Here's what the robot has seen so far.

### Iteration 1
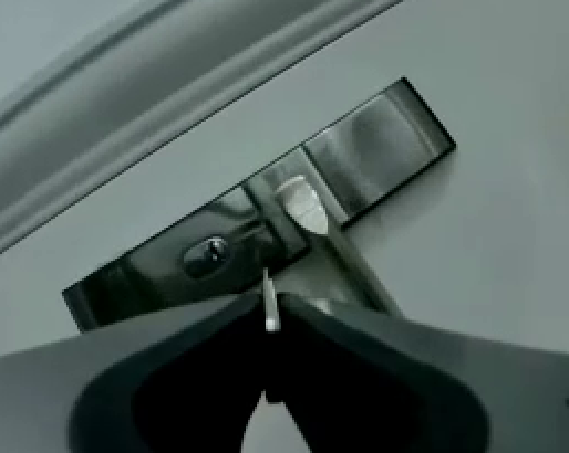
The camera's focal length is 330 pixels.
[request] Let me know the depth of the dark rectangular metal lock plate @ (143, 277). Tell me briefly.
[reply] Approximately 248 mm.

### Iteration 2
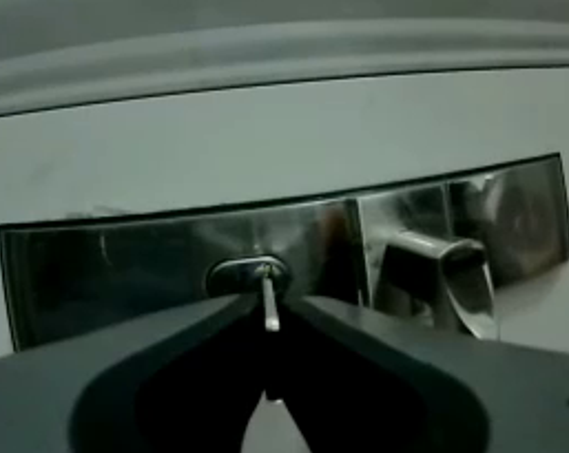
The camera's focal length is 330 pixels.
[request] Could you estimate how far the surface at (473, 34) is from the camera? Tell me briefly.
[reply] Somewhere near 168 mm.
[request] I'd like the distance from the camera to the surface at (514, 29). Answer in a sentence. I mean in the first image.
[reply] The surface at (514, 29) sits about 244 mm away.
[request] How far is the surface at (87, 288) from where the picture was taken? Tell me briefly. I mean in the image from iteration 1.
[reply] About 251 mm from the camera.
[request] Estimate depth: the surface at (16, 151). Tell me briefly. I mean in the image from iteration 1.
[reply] About 234 mm from the camera.
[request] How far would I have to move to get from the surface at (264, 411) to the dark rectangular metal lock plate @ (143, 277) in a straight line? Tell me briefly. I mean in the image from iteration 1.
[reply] Roughly 140 mm in a straight line.
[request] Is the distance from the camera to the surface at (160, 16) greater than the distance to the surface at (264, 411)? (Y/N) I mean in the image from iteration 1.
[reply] N
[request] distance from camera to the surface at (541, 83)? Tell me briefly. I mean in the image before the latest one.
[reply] Estimated at 246 mm.
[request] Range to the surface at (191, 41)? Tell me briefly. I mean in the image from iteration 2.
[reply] 147 mm or so.
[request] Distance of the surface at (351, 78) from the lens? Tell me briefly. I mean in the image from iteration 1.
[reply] Close to 248 mm.
